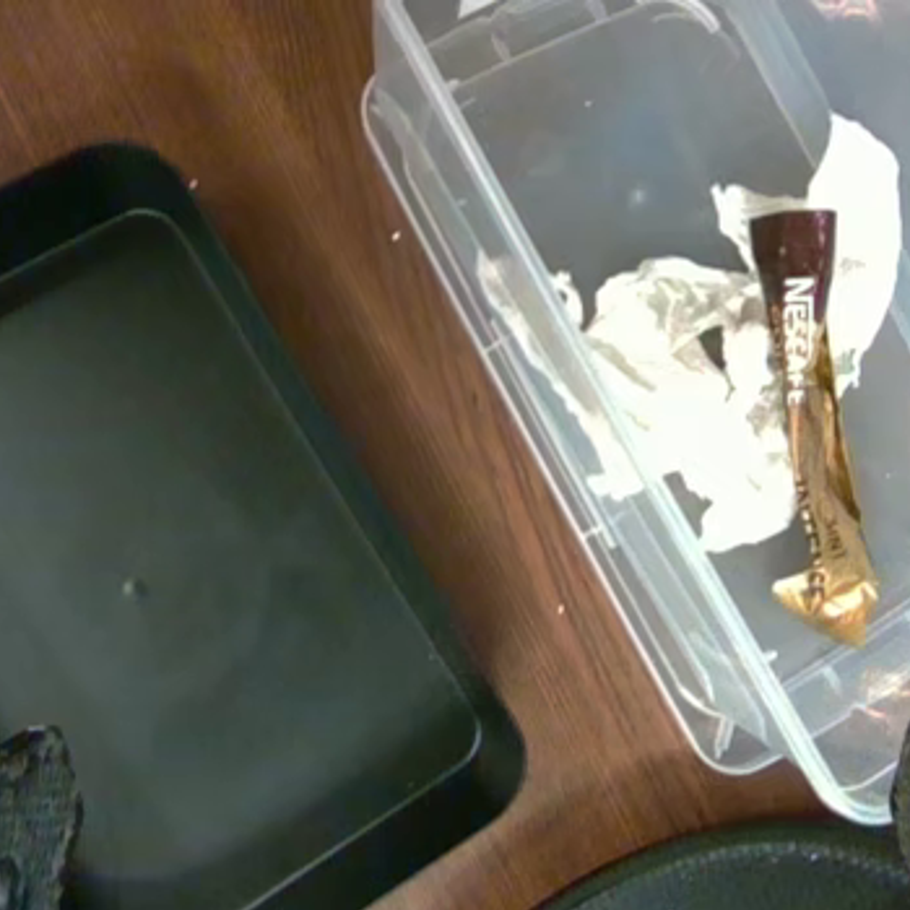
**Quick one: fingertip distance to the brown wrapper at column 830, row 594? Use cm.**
27.9

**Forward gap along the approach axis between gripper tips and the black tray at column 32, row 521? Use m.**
0.198

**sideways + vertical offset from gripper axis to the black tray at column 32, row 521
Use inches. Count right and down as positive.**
-6.7, 3.2

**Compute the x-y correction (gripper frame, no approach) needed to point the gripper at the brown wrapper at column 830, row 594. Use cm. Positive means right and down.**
13.5, 12.1

